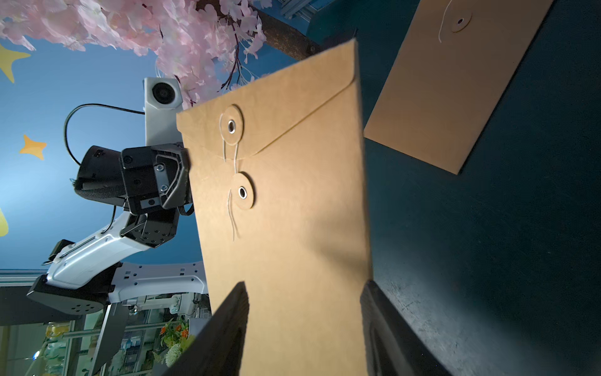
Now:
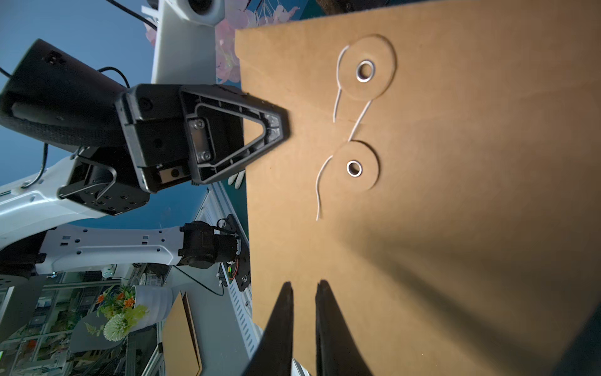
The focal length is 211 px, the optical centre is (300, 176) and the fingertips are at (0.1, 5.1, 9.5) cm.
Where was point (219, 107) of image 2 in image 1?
[168, 155]
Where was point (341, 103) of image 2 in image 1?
[226, 149]
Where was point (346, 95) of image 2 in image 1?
[226, 143]
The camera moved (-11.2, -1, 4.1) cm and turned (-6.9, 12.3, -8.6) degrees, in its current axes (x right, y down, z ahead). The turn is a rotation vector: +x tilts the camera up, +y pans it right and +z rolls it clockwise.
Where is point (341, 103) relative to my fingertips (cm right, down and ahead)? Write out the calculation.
Same point in image 1: (226, 149)
Lens distortion: small
Without the rotation = (226, 149) rotated by (6.9, -12.3, 8.6) degrees = (175, 102)
Disparity in x = 175 − 341 = -166 px
Pixels from centre = 175 − 300 = -125 px
Depth = (focal length × move right − pixels from centre × move ahead) / disparity = (211 × (-11.2) − (-125) × 4.1) / (-166) = (-2363.2 − (-512.5)) / (-166) = -1850.7 / (-166) = 11.1 cm
Right of the camera ≈ 2.1 cm
Down from the camera ≈ -3.6 cm
From the fingertips = (right, down, depth) − fingertips = (2.1, -3.6, 11.1) − (0.1, 5.1, 9.5) = (2.0, -8.7, 1.6) cm
If I closed now, would that point be between the fingertips? no
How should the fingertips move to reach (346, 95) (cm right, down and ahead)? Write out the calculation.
Same point in image 1: (226, 143)
Lens distortion: small
Without the rotation = (226, 143) rotated by (6.9, -12.3, 8.6) degrees = (176, 95)
Disparity in x = 176 − 346 = -170 px
Pixels from centre = 176 − 300 = -124 px
Depth = (focal length × move right − pixels from centre × move ahead) / disparity = (211 × (-11.2) − (-124) × 4.1) / (-170) = (-2363.2 − (-508.4)) / (-170) = -1854.8 / (-170) = 10.9 cm
Right of the camera ≈ 2.3 cm
Down from the camera ≈ -3.8 cm
From the fingertips = (right, down, depth) − fingertips = (2.3, -3.8, 10.9) − (0.1, 5.1, 9.5) = (2.2, -8.9, 1.4) cm
If I closed now, would that point be between the fingertips? no
